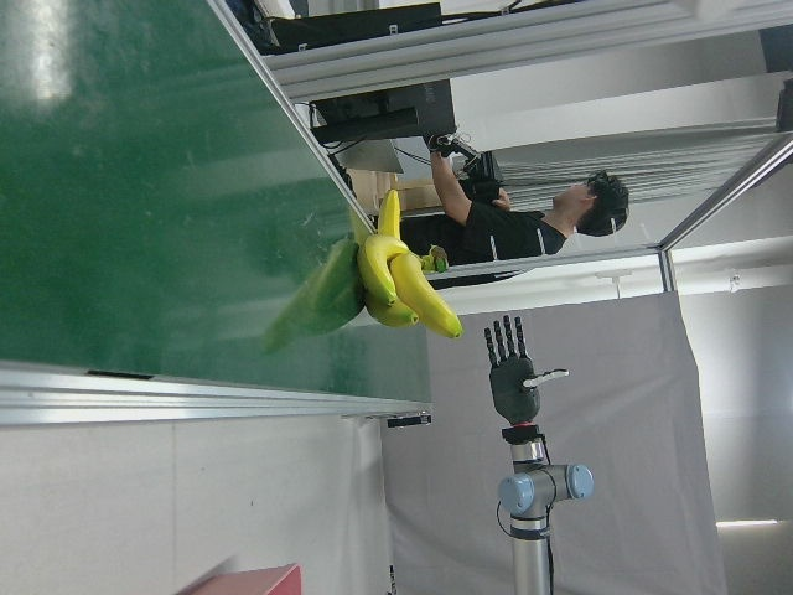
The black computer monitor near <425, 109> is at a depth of 1.356 m.
